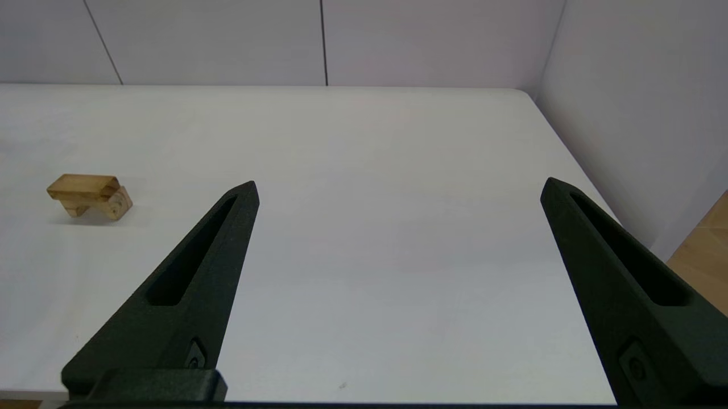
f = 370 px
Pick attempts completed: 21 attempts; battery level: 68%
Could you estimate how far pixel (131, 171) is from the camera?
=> It's 48.6 cm away.
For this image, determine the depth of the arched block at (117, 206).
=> The camera is 40.6 cm from the arched block at (117, 206).
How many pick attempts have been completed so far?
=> 21 pick attempts have been completed.
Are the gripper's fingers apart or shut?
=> The gripper is open, with its two fingers spread wide apart.
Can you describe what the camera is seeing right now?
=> A smooth white tabletop fills most of the view, with pale panels behind it and along the right side. A small brown wooden piece sits on the left part of the table. Two dark gripper fingers reach in from the lower left and lower right.
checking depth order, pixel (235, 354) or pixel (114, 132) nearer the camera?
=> That would be pixel (235, 354).
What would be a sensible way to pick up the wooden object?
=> Close the fingers gently on two opposite sides of it and lift straight up.
